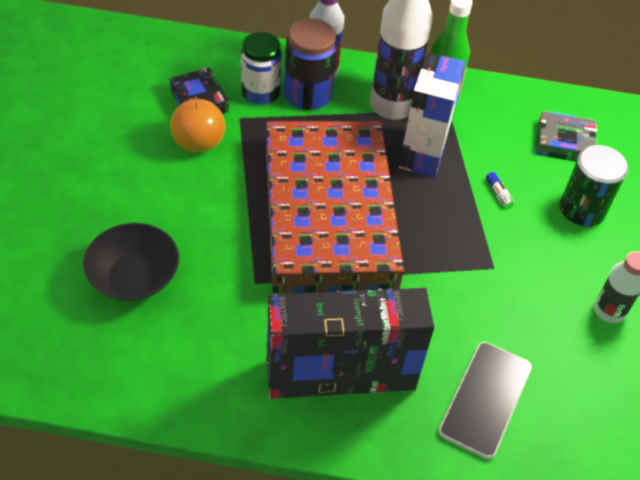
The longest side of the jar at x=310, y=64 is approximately 0.15 m.
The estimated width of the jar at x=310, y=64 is 0.08 m.
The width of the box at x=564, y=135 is 0.09 m.
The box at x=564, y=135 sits 1.48 m from the camera.
